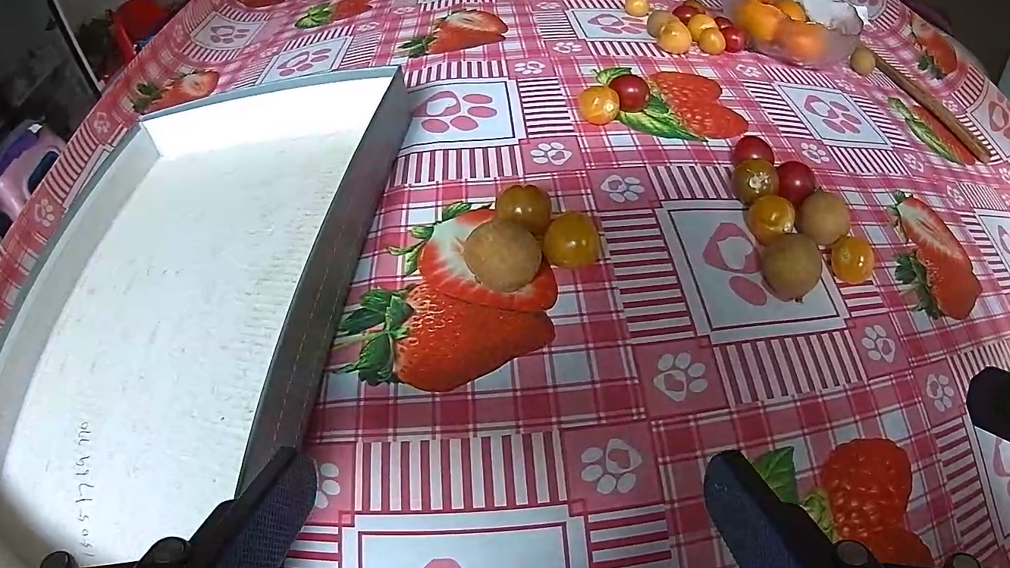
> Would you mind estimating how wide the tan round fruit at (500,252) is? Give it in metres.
I'd say 0.027 m.
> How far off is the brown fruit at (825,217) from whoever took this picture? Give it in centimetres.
About 16.6 cm.
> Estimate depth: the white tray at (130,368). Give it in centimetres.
It's 16.1 cm away.
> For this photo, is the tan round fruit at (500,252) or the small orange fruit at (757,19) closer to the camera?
The tan round fruit is closest.
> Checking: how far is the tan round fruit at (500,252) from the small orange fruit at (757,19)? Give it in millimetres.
285 mm or so.
